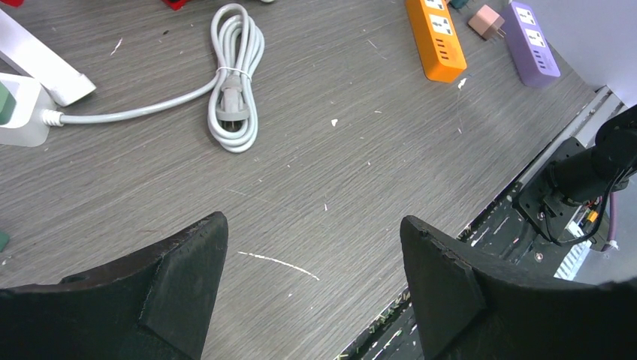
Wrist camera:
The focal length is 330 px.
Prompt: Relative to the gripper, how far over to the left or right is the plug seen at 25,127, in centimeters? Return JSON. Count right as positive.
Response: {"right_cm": -22.6}

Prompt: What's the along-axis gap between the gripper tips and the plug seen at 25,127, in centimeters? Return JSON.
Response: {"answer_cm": 11.1}

